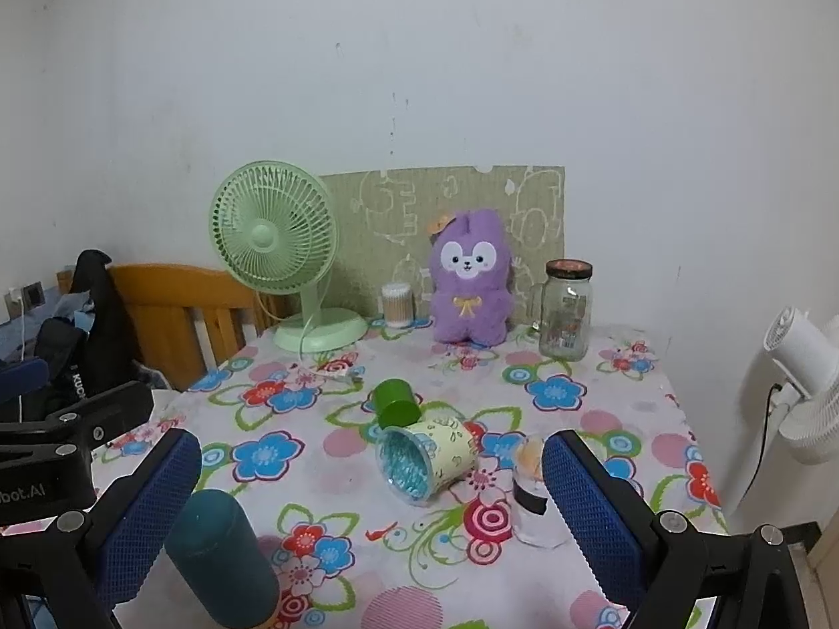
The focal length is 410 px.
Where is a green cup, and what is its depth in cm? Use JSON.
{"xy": [393, 397], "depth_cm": 45.0}
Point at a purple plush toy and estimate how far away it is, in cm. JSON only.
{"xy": [471, 304], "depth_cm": 63.3}
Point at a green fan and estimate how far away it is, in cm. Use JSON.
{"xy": [274, 234], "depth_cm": 59.0}
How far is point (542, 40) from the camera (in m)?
0.528
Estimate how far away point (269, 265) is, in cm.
61.8
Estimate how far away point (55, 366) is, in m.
0.860
